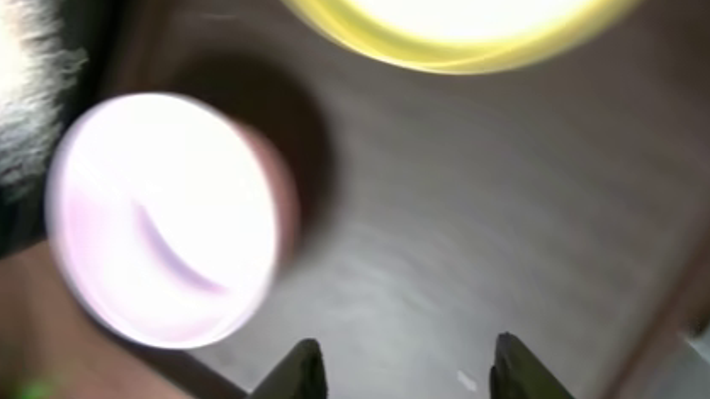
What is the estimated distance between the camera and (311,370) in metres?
0.086

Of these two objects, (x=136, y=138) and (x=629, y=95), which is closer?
(x=629, y=95)

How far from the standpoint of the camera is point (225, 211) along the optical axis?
30.2 centimetres

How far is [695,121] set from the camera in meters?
0.213

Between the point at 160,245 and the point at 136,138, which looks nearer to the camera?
the point at 136,138

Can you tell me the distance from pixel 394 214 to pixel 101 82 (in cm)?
18.3

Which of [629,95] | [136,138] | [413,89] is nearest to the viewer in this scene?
[629,95]

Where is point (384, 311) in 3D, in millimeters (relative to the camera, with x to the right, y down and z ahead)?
(15, 56, 277)

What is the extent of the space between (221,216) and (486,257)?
143 millimetres

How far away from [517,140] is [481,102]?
23 millimetres

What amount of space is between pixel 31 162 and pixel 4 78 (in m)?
0.052

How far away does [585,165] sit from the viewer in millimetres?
232

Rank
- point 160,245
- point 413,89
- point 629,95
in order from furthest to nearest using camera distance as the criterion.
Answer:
point 160,245
point 413,89
point 629,95

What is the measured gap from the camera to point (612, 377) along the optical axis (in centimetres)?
24.0

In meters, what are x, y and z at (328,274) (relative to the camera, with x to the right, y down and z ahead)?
(-0.013, 0.038, 0.285)

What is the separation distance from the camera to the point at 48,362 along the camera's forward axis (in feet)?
1.228

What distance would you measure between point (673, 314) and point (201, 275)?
0.782ft

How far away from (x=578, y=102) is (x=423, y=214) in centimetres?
8.6

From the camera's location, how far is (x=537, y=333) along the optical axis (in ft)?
0.821

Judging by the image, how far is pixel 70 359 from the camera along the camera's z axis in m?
0.366

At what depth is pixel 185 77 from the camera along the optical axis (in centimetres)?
29.7

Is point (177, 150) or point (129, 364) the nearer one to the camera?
point (177, 150)

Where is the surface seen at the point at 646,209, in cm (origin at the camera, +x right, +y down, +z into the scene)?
(12.4, 0.4, 22.5)
